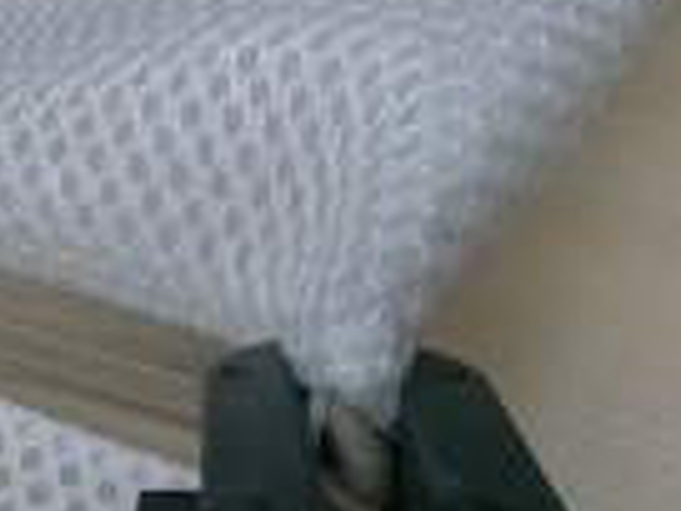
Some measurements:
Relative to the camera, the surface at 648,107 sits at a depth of 18.3 centimetres.
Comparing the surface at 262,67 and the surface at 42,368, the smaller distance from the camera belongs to the surface at 262,67.
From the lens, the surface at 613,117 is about 18.2 centimetres away.
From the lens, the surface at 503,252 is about 17.0 centimetres away.
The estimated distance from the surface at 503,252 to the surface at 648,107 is 3.6 centimetres.
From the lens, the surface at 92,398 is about 14.0 centimetres away.
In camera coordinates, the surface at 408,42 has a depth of 12.4 centimetres.
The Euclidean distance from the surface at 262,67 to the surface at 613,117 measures 8.0 centimetres.
